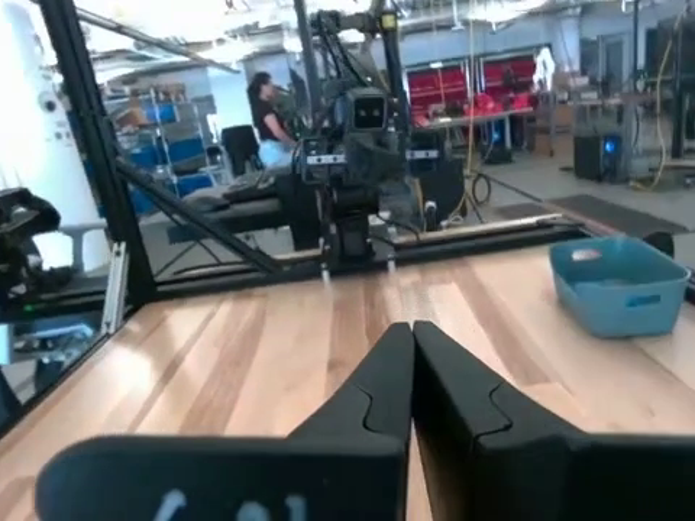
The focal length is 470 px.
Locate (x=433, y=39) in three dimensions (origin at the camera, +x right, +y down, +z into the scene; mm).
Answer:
(824, -2103, 4435)

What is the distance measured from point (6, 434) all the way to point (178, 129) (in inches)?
176.68

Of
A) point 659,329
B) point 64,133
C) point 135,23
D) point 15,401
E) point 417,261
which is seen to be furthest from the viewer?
point 135,23

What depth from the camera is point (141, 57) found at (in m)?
4.351

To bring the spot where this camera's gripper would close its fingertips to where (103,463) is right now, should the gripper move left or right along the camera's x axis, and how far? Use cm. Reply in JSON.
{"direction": "left", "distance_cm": 3.2}

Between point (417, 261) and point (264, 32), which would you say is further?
point (264, 32)

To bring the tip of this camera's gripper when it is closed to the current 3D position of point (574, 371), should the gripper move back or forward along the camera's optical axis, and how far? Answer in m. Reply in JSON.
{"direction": "forward", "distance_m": 0.313}

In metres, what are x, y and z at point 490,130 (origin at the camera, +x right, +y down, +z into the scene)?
(1.451, -1.314, 4.707)

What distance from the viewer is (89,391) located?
53.1 centimetres

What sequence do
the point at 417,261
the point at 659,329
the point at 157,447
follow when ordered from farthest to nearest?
1. the point at 417,261
2. the point at 659,329
3. the point at 157,447

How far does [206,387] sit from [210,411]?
0.166ft

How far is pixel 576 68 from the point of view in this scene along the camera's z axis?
454.5 centimetres

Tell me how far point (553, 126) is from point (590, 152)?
0.453 meters

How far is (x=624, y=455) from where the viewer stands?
3.4 cm

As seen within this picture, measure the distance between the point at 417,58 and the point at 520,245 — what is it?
4.172 metres

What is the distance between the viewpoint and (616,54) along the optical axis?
444.6 cm

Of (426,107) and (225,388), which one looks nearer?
(225,388)

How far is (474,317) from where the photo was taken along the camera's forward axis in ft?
1.824

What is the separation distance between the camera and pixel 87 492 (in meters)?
0.036

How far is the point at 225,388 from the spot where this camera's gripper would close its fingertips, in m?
0.422

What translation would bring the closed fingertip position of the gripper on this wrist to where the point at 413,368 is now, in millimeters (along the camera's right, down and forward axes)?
(-3, -1, -29)

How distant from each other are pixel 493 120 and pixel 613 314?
463.8 centimetres

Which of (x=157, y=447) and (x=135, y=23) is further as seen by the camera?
(x=135, y=23)

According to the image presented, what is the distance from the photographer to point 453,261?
30.04 inches

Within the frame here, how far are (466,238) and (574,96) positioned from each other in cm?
459.5

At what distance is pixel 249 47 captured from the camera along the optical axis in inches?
173.89

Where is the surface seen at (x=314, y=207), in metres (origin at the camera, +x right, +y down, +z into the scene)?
(-0.079, -0.129, 1.151)
